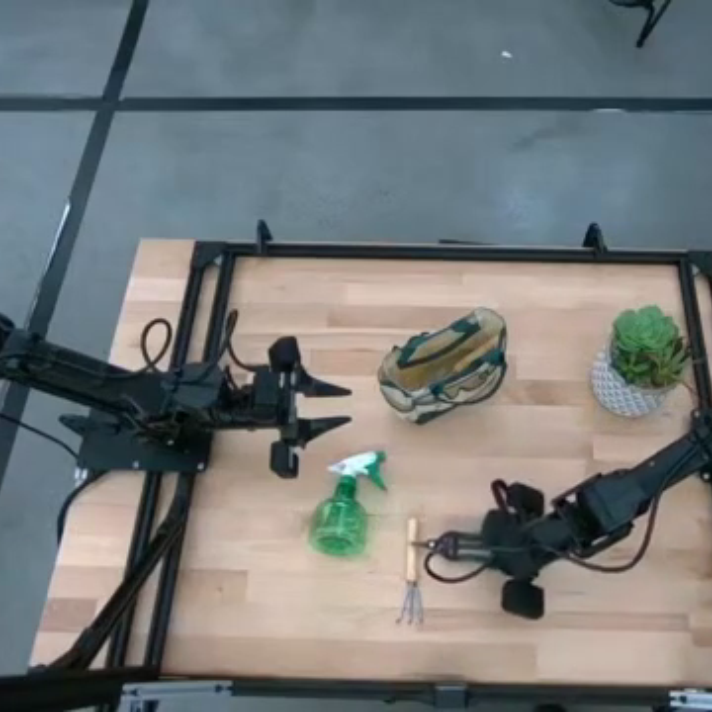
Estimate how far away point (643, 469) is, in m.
0.73
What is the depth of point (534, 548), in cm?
75.3
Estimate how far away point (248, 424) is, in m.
0.85
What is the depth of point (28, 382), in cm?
81.9
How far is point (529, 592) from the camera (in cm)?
85.3
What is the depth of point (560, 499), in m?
0.79
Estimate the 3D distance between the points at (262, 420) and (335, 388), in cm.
10.7
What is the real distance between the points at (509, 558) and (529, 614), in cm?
11.5
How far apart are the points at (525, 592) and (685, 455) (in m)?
0.30
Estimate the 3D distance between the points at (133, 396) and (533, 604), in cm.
59.6
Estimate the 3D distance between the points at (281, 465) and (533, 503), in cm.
37.1
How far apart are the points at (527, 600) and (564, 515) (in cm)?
14.7
